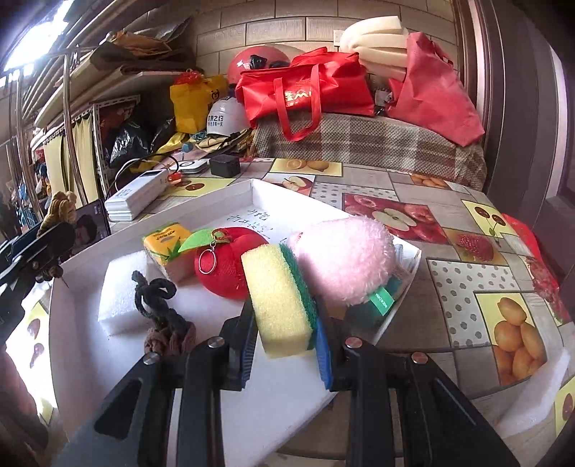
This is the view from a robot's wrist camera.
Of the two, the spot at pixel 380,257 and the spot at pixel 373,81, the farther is the spot at pixel 373,81.
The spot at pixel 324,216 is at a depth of 9.4 inches.
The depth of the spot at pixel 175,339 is 4.9 inches.
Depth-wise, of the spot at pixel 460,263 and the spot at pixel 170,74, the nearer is the spot at pixel 460,263.
